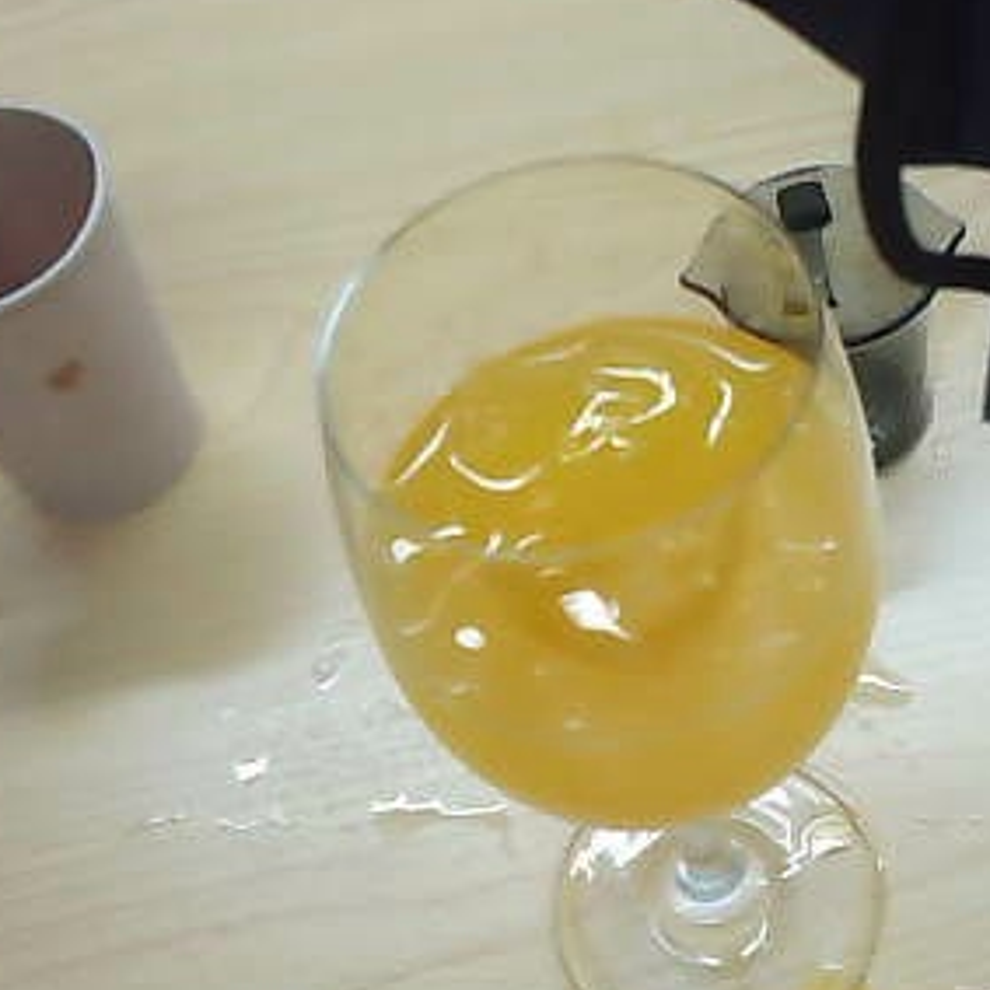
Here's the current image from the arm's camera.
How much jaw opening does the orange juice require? 7.3 centimetres.
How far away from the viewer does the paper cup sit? 37.7 centimetres.
